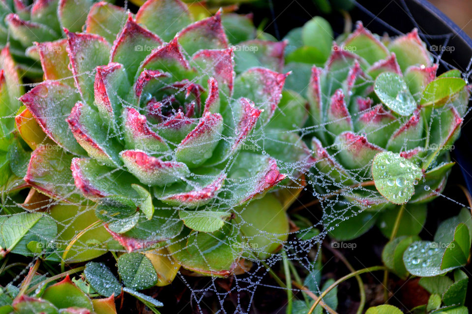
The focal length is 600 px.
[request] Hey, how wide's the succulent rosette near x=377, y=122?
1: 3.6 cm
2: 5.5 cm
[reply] 2
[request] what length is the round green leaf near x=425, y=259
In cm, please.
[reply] 1.7 cm.
